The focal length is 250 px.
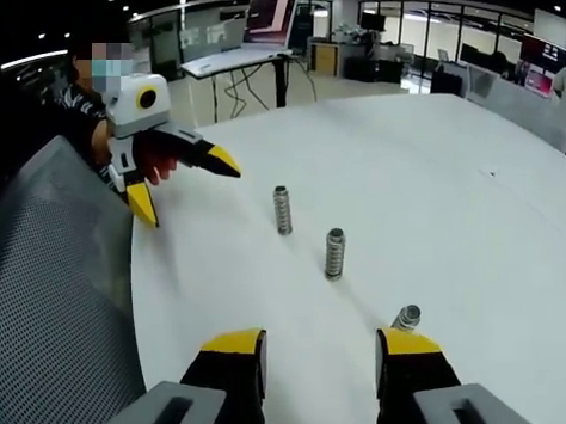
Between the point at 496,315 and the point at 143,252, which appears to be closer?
the point at 496,315

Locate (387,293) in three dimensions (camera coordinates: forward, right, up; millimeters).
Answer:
(211, 95, -75)

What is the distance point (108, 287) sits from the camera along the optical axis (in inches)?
9.44

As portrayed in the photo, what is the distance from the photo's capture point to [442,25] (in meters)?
3.477

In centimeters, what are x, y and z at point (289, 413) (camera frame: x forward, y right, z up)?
(13.9, 0.0, -14.4)

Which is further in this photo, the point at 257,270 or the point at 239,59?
the point at 239,59

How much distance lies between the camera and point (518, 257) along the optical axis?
0.209m

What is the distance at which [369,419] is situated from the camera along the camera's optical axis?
0.415 feet

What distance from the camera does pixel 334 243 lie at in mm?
204

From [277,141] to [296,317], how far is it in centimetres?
36.3

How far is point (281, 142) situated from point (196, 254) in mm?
292

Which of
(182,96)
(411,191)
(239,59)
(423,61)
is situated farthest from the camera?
(423,61)

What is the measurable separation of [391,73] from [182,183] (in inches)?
195.93

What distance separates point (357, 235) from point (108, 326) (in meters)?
0.298

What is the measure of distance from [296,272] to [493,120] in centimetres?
93.4

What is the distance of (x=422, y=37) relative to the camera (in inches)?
156.77

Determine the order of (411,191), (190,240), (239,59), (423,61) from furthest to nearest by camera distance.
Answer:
1. (423,61)
2. (239,59)
3. (411,191)
4. (190,240)

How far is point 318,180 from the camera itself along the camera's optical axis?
14.31 inches

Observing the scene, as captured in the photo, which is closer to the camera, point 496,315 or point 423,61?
point 496,315

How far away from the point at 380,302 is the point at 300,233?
118 mm

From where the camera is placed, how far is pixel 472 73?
180.0 centimetres

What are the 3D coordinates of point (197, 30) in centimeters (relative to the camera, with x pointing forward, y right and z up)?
(417.9, -194.5, 387.3)

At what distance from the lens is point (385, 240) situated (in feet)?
0.860
